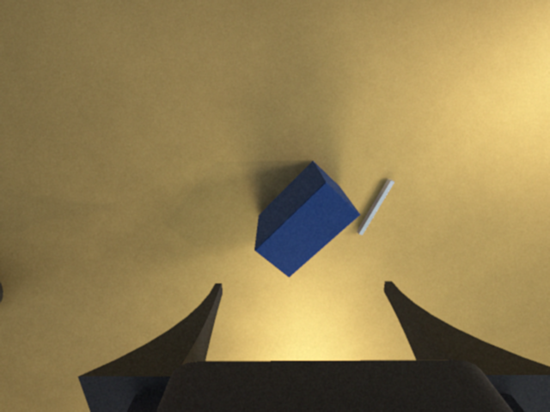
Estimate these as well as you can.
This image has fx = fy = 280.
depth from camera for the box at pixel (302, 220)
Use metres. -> about 0.215 m
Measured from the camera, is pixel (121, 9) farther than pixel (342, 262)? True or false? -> false
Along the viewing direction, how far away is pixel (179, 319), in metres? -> about 0.343 m
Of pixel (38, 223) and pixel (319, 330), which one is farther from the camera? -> pixel (319, 330)
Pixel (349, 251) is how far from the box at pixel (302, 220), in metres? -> about 0.119 m
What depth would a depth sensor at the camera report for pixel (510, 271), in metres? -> about 0.320 m
